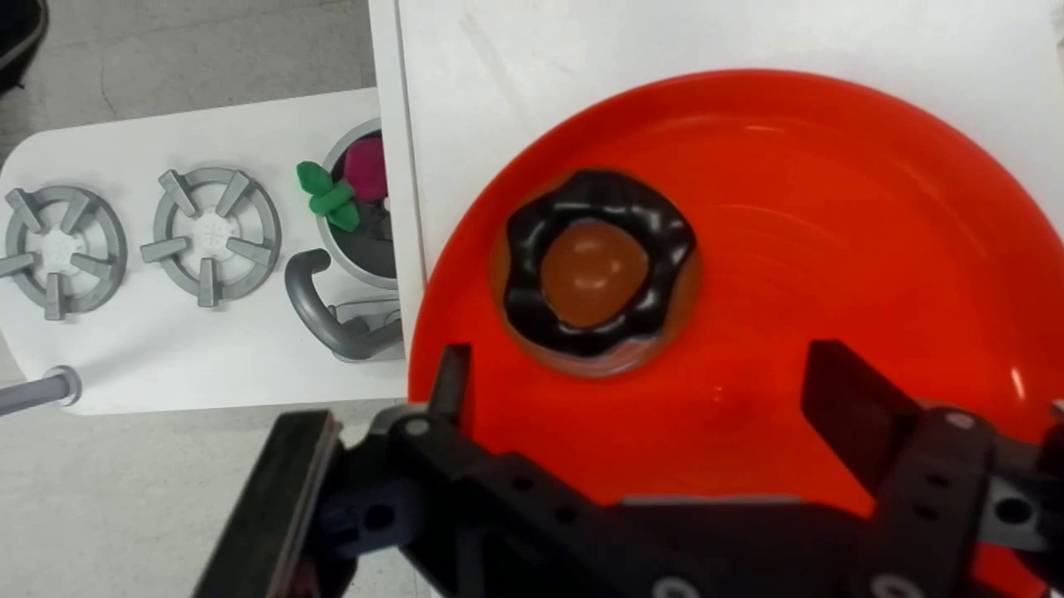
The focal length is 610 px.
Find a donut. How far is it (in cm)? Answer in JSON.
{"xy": [594, 273], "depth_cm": 16.7}
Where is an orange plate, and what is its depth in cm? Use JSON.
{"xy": [848, 267], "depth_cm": 17.8}
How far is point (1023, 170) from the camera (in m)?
0.176
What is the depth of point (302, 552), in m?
0.087
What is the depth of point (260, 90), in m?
1.061
